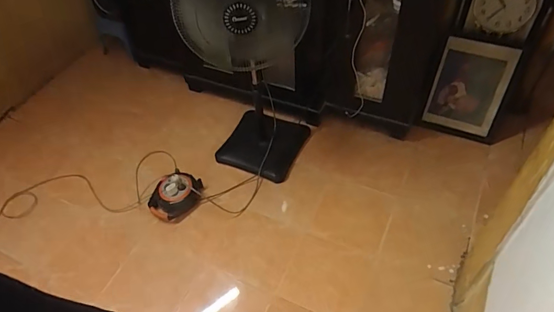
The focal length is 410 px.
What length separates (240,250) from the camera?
1604 millimetres

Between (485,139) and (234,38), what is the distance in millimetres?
1280

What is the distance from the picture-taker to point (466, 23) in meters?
1.776

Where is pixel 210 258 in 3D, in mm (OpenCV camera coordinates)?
(-259, 401, 1600)

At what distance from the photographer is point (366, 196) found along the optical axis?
1.697m

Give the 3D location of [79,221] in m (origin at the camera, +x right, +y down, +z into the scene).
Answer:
(-0.841, 0.278, 1.729)

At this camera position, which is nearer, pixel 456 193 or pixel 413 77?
pixel 456 193

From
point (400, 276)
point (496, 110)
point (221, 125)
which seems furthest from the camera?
point (221, 125)

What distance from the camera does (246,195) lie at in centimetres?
177.9

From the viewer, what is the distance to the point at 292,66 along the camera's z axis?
74.54 inches

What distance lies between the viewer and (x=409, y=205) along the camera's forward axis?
5.508 feet

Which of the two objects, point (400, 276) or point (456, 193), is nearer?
point (400, 276)

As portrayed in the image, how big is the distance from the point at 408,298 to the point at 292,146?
0.847m

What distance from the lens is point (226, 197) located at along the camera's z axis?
5.848ft

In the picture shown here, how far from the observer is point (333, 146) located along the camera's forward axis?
190.9 centimetres

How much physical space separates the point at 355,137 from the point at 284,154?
338mm

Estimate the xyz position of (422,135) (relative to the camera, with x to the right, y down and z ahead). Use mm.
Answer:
(675, -92, 1934)

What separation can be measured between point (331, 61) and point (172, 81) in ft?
2.874

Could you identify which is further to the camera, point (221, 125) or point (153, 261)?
point (221, 125)

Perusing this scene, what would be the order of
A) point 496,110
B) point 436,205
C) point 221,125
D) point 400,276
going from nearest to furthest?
point 400,276, point 436,205, point 496,110, point 221,125

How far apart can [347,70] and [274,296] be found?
0.993 metres

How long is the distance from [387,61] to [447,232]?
791 millimetres

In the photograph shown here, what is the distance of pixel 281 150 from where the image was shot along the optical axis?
196.0 centimetres
